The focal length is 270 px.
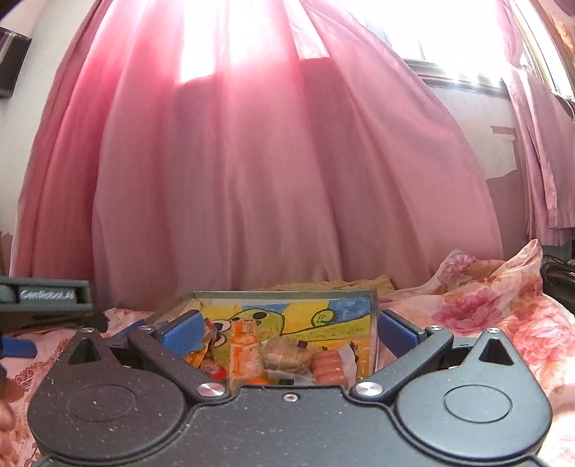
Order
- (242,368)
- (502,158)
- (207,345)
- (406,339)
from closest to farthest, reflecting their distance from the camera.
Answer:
1. (406,339)
2. (242,368)
3. (207,345)
4. (502,158)

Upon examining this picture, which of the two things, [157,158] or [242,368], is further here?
[157,158]

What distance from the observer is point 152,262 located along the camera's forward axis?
1.841 ft

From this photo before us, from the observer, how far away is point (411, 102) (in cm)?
34.7

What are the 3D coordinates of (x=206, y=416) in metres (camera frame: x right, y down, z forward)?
(-0.018, 0.036, 0.047)

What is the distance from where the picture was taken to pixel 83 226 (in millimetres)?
511

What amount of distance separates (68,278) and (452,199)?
825 millimetres

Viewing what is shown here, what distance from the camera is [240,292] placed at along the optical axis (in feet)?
1.576

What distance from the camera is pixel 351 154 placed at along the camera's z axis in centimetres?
53.0

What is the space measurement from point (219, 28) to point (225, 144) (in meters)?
0.323

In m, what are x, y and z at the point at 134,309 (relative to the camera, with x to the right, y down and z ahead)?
(-0.372, 0.146, 0.551)

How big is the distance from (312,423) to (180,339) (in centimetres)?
7.6

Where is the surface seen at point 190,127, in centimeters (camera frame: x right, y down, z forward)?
(-23.4, -28.3, 55.3)

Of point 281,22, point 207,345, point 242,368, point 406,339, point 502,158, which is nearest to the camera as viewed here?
point 406,339

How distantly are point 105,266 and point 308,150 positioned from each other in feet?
1.712

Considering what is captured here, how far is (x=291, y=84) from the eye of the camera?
46.3cm

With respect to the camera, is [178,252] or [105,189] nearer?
[105,189]

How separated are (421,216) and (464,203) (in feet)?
0.241

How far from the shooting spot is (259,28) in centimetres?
44.3

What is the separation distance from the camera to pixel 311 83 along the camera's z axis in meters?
0.495

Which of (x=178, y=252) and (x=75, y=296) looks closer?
(x=75, y=296)

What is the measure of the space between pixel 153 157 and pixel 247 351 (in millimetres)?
480

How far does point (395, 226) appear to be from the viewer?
51.6 cm
